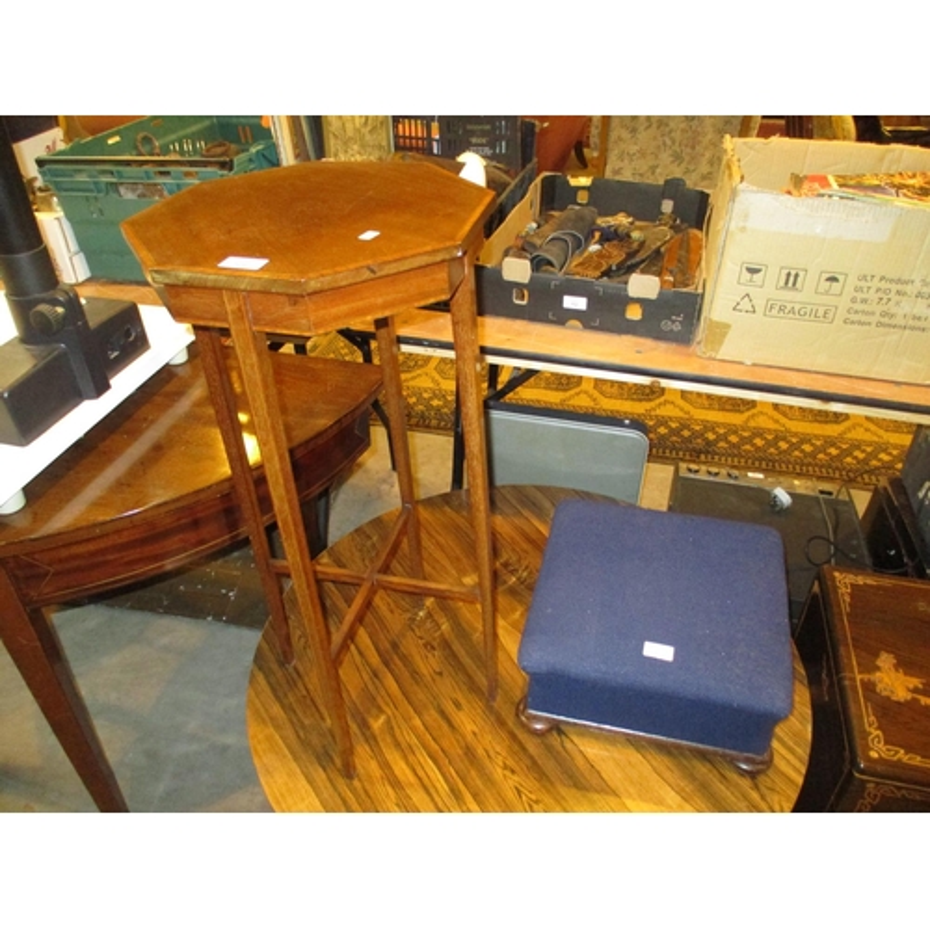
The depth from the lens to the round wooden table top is 1.65 meters.
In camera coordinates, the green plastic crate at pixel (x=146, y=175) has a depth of 2.06 meters.
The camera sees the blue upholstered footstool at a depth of 1.54 meters.
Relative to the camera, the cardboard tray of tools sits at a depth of 1.97 meters.
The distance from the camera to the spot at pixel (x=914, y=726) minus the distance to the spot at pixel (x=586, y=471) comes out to -0.63 meters.
